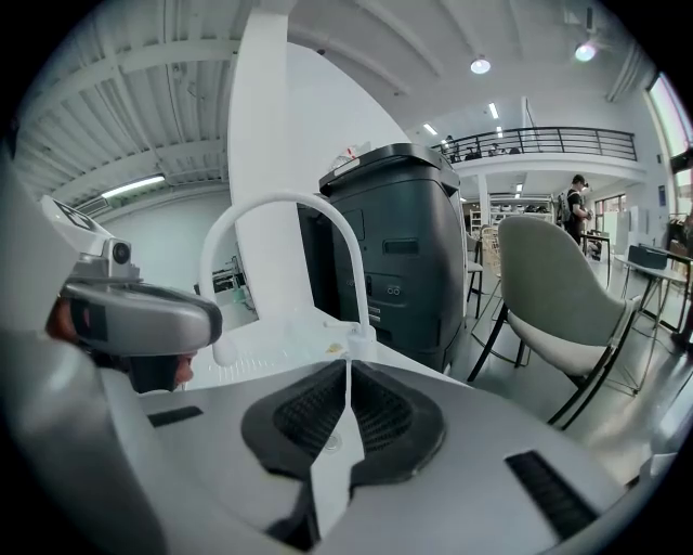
The surface at column 314, row 326 to the surface at column 479, row 315, how far (m)? Just the number.
=> 1.398
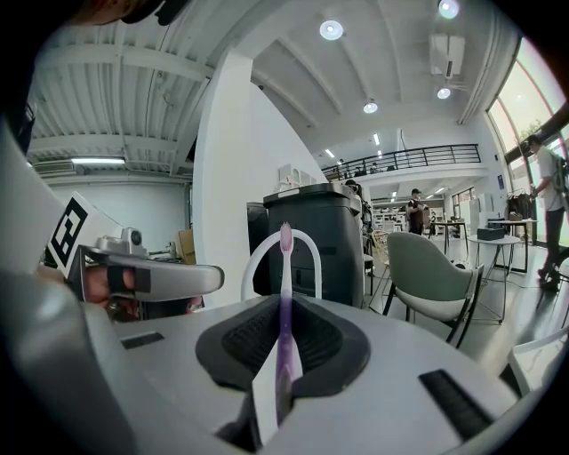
The surface at column 269, row 231 to the surface at column 258, row 104, how far (m)? Just the number.
=> 2.426
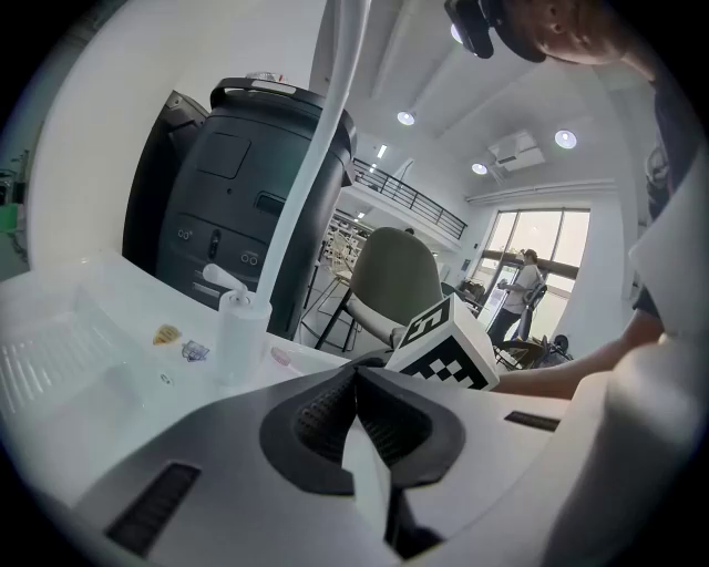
The surface at column 307, row 351 to the surface at column 306, row 167, how far (m)? Just the number.
=> 0.247
